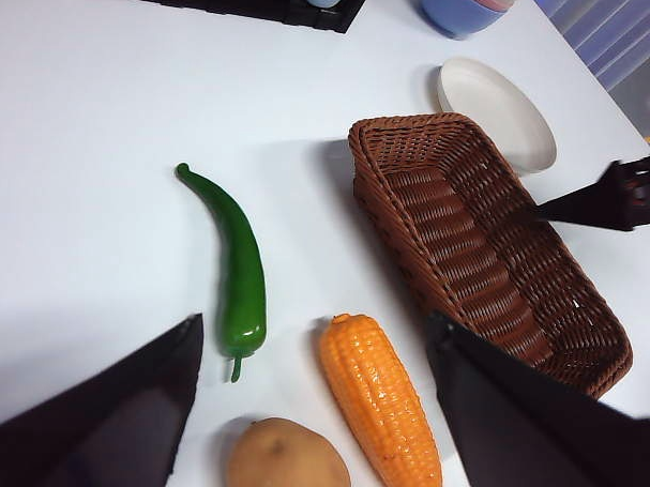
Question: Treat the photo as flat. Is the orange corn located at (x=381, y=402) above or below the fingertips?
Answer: Below

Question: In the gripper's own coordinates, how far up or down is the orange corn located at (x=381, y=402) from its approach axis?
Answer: Down by 14.5 cm

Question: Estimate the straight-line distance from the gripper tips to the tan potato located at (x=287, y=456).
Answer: Around 16.2 cm

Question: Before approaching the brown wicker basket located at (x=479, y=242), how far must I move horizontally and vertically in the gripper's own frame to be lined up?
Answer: Right by 17.2 cm, then down by 11.9 cm

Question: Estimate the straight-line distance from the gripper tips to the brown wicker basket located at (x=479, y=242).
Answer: Around 41.7 cm

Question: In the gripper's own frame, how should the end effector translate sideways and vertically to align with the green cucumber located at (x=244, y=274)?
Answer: Left by 5.1 cm, then down by 8.0 cm

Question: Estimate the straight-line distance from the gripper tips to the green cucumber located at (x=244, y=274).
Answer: Around 22.2 cm

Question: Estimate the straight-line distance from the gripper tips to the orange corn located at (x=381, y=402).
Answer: Around 20.9 cm

